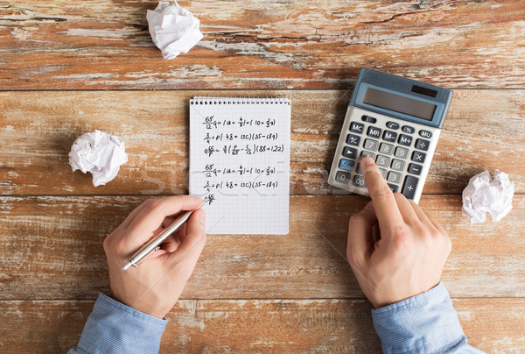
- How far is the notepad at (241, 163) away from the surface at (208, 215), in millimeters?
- 82 mm
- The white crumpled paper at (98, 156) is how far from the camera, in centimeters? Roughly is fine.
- 67 cm
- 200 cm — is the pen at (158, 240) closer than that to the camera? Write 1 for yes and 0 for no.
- 1
